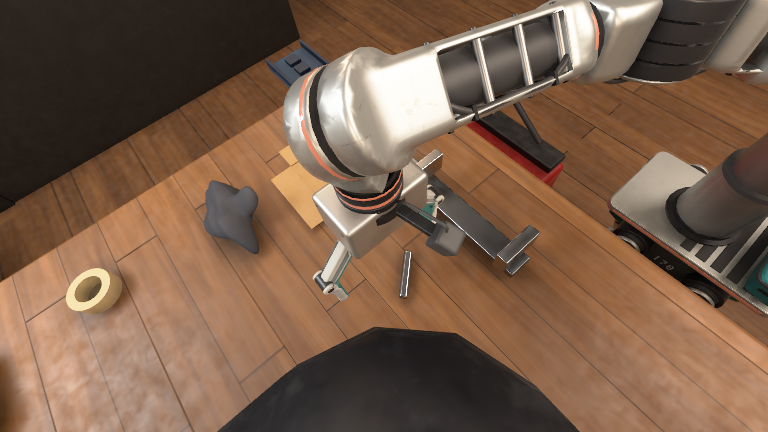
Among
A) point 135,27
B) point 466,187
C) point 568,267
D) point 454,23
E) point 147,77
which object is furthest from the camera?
point 454,23

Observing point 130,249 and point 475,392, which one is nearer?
point 475,392

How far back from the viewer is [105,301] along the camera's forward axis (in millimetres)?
719

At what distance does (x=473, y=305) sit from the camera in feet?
2.205

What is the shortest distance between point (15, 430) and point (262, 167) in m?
0.676

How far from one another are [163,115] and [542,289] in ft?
8.040

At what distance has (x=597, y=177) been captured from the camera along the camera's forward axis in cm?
175.8

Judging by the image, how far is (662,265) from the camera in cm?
110.4

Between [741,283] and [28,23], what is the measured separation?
2.844m

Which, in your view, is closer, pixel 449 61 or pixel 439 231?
pixel 449 61

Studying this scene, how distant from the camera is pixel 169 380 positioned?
65.6 cm

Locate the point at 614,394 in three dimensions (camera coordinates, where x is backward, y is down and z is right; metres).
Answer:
(-0.583, 0.298, 0.385)

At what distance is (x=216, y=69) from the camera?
226.3 centimetres

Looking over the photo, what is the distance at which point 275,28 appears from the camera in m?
2.339

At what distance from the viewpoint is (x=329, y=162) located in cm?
23.6

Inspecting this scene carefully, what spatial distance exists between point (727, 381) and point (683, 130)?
177.9 cm

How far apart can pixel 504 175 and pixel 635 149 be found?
1467 mm

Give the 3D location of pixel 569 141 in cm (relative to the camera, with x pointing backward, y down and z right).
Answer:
(-187.7, -40.0, 99.7)

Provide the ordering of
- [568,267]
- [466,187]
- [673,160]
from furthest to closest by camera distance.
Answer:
[673,160]
[466,187]
[568,267]

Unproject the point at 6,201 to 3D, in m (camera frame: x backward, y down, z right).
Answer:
(-1.965, -0.082, -2.123)

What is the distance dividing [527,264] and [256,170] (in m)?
0.666

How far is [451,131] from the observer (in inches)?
10.27

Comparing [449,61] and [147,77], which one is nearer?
[449,61]
